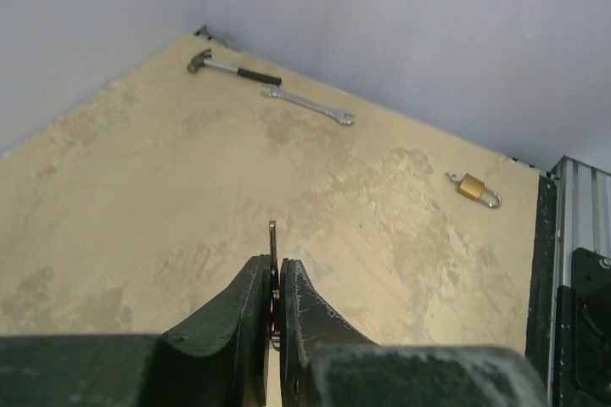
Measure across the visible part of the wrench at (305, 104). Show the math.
Actual size ≈ 16.5 cm
Edge pixels: (264, 90), (353, 120)
Apparent size = √((353 − 264)² + (120 − 90)²) = 94 px
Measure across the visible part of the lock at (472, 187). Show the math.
Actual size ≈ 8.8 cm
Edge pixels: (446, 174), (501, 202)
Apparent size = √((501 − 446)² + (202 − 174)²) = 62 px
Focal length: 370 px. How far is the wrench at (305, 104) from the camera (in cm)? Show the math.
Distance = focal length × actual size / apparent size = 370 × 16.5 / 94 = 64.9 cm
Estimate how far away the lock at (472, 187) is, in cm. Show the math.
Distance = focal length × actual size / apparent size = 370 × 8.8 / 62 = 52.5 cm
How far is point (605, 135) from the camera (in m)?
0.569
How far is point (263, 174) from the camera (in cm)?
52.9
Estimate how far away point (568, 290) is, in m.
0.466
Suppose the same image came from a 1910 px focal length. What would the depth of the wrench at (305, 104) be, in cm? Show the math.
Distance = focal length × actual size / apparent size = 1910 × 16.5 / 94 = 335.3 cm
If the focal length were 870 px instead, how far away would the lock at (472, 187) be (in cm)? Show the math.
Distance = focal length × actual size / apparent size = 870 × 8.8 / 62 = 123.5 cm
